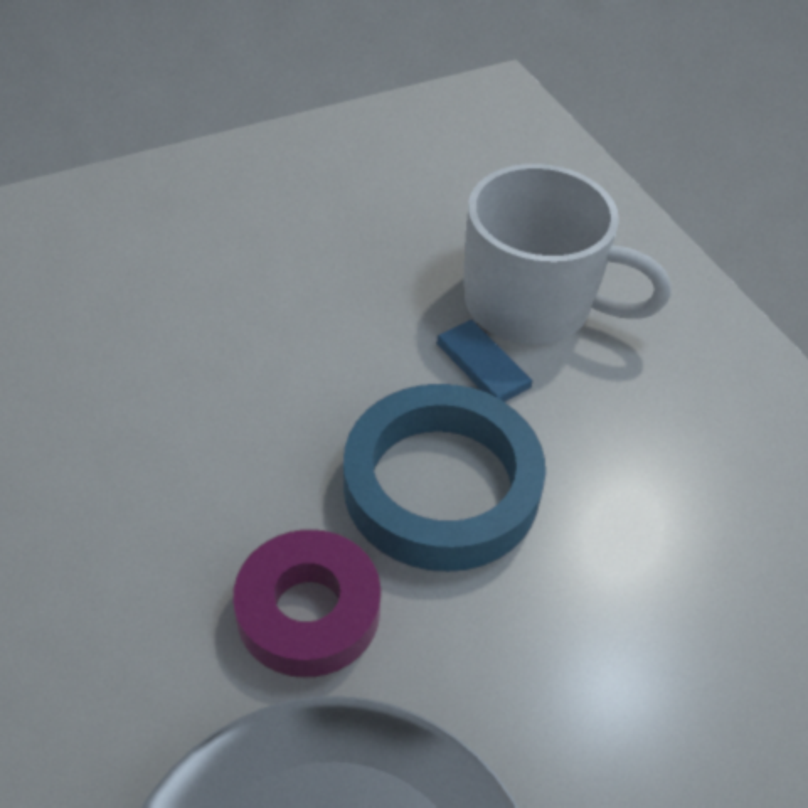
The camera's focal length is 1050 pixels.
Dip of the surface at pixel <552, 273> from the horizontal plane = 89°
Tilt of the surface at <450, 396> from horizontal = 1°
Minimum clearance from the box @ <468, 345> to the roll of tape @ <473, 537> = 1.3 cm
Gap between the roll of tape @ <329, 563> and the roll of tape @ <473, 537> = 1.4 cm
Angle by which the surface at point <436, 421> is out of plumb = 0°
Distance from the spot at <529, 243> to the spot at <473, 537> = 23.9 cm
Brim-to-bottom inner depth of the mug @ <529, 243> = 6.6 cm
